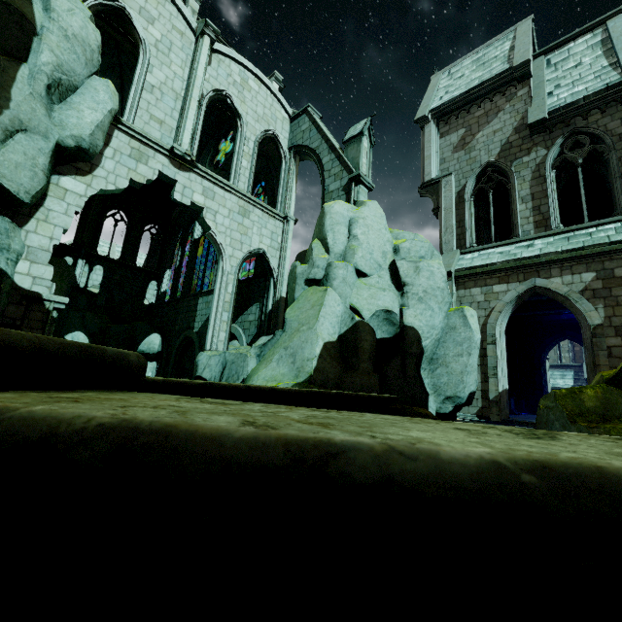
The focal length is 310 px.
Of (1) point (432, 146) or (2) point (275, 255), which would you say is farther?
(1) point (432, 146)

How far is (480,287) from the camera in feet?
43.6

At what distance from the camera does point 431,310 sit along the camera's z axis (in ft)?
35.4

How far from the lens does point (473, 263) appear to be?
13547 mm

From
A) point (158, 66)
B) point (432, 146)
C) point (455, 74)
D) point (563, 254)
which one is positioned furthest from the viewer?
point (455, 74)

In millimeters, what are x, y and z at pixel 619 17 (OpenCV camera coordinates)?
(14216, -13500, 14328)

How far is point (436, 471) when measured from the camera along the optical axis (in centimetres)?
47

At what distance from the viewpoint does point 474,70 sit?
17.6 metres

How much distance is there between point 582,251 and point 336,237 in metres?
8.72

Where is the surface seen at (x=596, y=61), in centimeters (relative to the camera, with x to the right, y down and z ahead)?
(1255, -1097, 1368)

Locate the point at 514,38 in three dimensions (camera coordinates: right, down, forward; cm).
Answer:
(1107, -1482, 1691)

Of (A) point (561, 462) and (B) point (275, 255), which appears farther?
(B) point (275, 255)

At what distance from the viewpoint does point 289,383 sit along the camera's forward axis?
8750mm

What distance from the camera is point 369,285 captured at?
1105 cm

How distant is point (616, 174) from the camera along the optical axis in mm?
11516

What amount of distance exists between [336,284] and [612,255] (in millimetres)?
9453

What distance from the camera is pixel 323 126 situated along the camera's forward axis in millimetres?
16203

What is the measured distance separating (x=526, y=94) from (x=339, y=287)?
1362cm

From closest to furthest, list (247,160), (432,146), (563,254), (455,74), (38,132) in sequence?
1. (38,132)
2. (563,254)
3. (247,160)
4. (432,146)
5. (455,74)

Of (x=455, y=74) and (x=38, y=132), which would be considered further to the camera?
(x=455, y=74)

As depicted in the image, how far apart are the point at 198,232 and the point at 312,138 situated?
12.3m

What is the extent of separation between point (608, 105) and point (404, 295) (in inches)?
450

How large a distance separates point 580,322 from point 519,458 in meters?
13.8
